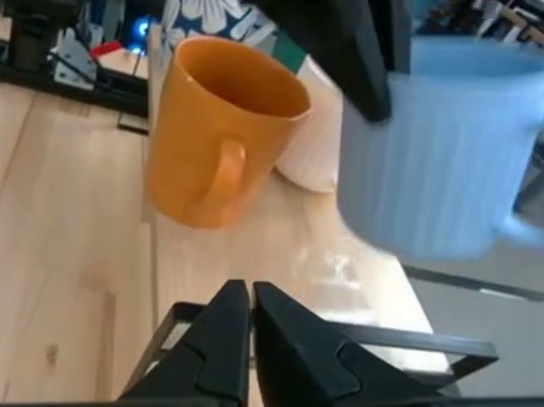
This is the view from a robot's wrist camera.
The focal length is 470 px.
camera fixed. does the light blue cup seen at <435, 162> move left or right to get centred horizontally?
left
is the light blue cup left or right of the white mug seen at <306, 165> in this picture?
right
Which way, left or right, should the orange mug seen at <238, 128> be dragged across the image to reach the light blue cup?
right
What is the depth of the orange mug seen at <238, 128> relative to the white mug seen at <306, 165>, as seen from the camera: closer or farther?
closer
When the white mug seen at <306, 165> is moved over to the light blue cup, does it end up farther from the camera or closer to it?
closer
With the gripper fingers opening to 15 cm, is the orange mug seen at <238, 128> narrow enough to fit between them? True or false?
true
